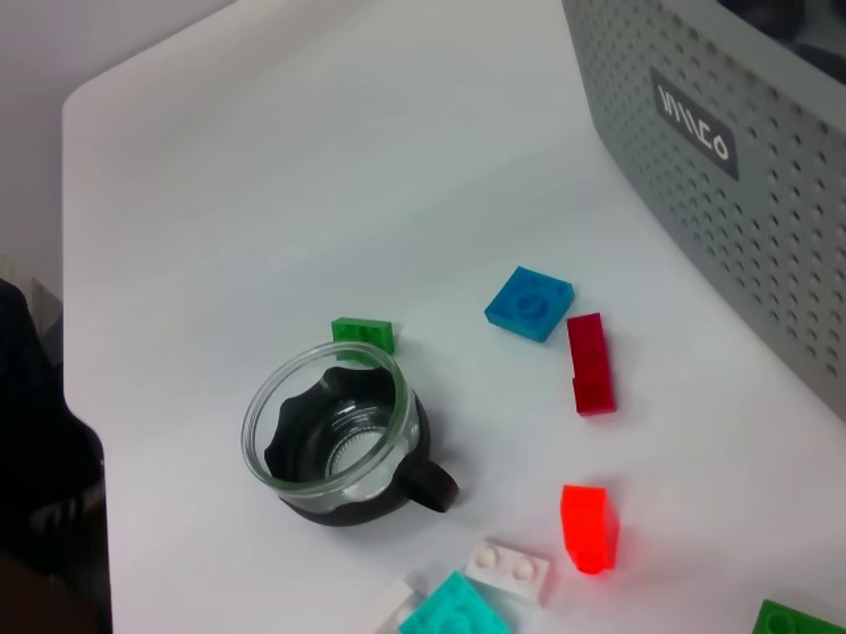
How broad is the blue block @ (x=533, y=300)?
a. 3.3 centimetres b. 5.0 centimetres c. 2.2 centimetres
a
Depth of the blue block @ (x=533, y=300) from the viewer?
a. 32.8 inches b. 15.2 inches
b
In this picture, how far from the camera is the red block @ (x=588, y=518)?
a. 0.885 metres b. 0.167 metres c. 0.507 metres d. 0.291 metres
d
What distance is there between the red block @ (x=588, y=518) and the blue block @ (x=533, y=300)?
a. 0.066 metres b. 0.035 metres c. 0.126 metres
c
